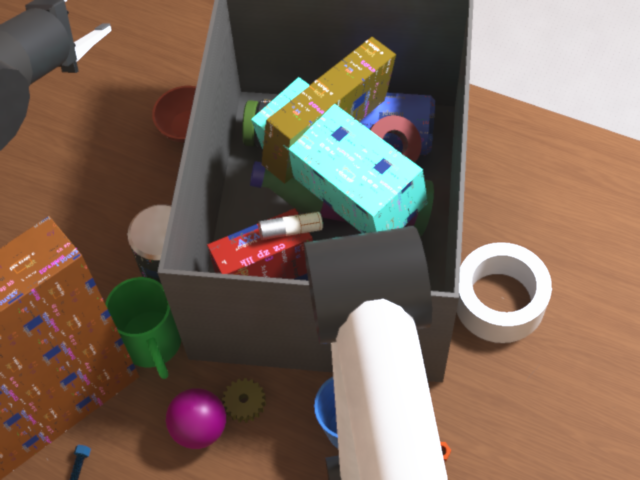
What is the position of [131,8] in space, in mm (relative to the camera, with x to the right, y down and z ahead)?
(-272, -334, 1515)

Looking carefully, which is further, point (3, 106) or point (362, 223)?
point (362, 223)

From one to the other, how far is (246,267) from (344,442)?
31.7cm

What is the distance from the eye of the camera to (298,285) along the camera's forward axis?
1.039 meters

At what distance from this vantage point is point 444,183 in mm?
1346

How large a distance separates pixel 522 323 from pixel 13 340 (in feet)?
1.835

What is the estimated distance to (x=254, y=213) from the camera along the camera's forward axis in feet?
4.374

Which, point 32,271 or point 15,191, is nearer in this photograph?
point 32,271

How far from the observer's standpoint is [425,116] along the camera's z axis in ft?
4.293

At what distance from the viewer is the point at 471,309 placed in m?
1.207

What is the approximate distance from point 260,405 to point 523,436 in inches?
11.76

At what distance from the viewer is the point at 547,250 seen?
1297 millimetres

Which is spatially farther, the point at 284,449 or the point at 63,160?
the point at 63,160

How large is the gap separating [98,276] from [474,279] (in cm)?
46.2

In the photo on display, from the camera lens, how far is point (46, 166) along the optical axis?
1.383 metres

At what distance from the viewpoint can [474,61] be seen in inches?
93.09

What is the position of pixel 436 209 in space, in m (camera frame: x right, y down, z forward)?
(0.147, -0.039, 1.328)

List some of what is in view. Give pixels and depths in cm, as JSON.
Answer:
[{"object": "mug", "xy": [141, 315], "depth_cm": 126.6}]
